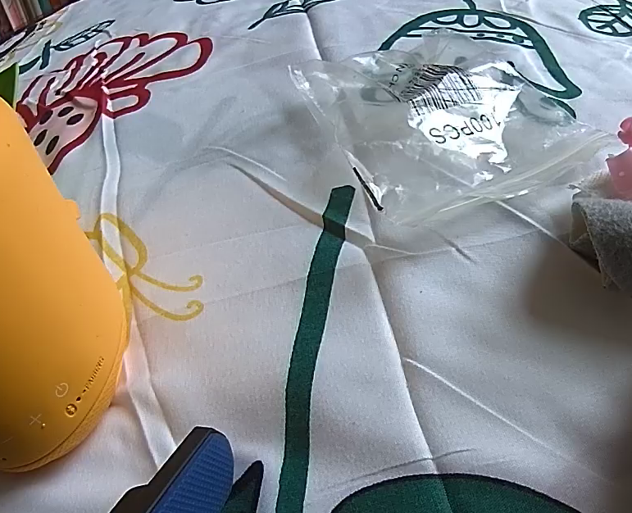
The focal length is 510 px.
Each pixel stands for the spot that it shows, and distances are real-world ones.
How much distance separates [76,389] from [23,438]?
0.020 m

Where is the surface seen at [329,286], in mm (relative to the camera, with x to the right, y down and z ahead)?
(4, 8, 142)

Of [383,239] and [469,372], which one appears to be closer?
[469,372]

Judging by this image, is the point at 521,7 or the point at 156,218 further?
the point at 521,7

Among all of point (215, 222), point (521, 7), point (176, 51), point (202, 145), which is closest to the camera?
point (215, 222)

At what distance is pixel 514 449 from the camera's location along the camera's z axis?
0.100 meters

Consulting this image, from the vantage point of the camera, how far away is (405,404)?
0.372 feet

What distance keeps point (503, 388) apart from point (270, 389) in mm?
58

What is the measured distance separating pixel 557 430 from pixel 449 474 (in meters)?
0.027

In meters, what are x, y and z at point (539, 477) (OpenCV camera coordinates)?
(0.047, 0.049, 0.094)

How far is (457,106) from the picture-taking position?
167mm

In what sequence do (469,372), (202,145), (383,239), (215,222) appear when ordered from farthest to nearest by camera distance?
1. (202,145)
2. (215,222)
3. (383,239)
4. (469,372)

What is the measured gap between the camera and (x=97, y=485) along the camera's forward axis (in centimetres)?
11.4

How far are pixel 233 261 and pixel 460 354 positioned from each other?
0.075 m

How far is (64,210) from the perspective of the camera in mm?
114

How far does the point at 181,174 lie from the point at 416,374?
0.403 feet

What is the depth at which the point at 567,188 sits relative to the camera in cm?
14.9

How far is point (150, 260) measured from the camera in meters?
0.164

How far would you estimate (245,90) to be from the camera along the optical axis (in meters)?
0.228

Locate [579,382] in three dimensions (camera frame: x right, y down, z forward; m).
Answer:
(0.062, 0.030, 0.106)

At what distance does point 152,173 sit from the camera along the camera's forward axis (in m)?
0.198

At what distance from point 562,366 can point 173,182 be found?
151 millimetres

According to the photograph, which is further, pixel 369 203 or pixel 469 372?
pixel 369 203
